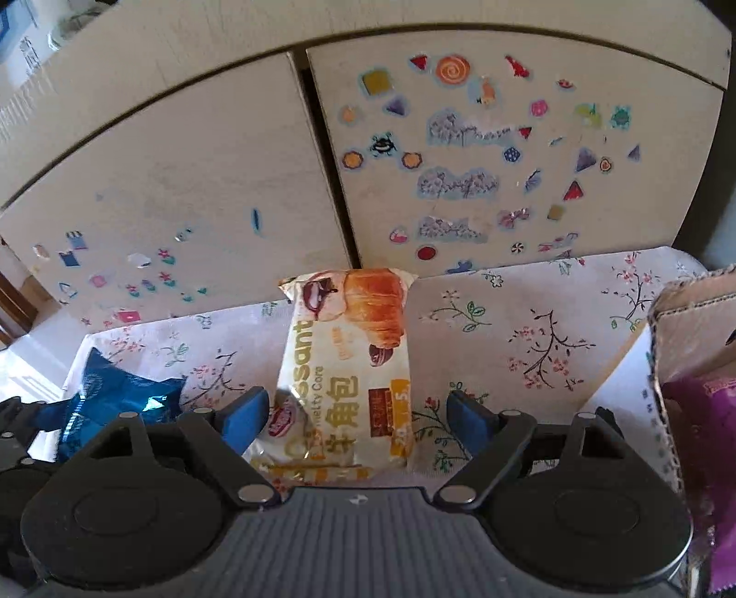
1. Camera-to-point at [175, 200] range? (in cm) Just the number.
15.9
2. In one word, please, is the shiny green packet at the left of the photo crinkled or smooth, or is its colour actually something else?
Blue.
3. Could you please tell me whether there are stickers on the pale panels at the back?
Yes, there are many colourful stickers on the pale panels.
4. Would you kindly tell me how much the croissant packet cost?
I'm sorry, but I can't tell the price of the packet from the photo.
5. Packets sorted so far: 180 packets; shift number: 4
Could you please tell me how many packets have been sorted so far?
So far, 180 packets have been sorted.
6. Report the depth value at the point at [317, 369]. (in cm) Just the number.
13.8
